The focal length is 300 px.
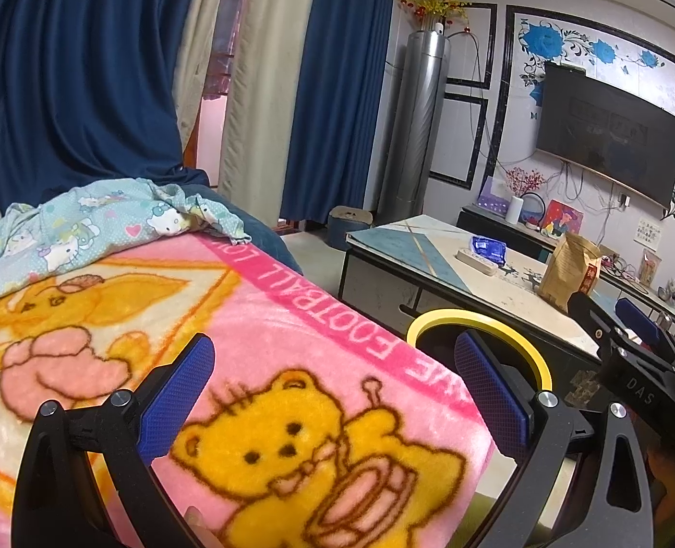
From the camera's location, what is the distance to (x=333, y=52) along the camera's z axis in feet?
5.110

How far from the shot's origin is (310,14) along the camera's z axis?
1313mm

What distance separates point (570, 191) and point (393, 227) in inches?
64.00

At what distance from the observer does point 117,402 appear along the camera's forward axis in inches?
2.39

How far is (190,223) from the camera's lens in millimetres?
511

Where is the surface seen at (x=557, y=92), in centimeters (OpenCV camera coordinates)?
(166.3, -132.0, 142.7)

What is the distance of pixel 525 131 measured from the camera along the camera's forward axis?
5.837 ft

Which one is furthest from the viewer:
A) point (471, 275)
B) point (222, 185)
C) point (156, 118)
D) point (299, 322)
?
point (222, 185)

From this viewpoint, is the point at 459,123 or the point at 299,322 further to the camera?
the point at 459,123

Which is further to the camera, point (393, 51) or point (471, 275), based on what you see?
point (393, 51)

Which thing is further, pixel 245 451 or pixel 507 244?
pixel 507 244

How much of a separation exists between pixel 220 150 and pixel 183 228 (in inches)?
51.86

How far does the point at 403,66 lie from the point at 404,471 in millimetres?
2771

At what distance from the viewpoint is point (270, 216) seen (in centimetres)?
187.3

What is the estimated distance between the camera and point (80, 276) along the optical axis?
1.068 feet

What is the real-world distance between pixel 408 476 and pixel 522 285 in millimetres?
955

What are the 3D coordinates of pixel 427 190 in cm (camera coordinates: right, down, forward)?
(81.0, -74.8, 250.7)

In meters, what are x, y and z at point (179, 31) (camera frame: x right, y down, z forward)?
(-0.735, -1.122, 0.876)

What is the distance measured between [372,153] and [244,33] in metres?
1.525

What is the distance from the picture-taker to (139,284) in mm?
351

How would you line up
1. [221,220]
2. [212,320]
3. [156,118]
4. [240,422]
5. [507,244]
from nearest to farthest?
[240,422] < [212,320] < [221,220] < [156,118] < [507,244]

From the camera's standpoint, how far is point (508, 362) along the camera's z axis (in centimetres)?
48.6

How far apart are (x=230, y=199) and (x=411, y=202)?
4.788 ft
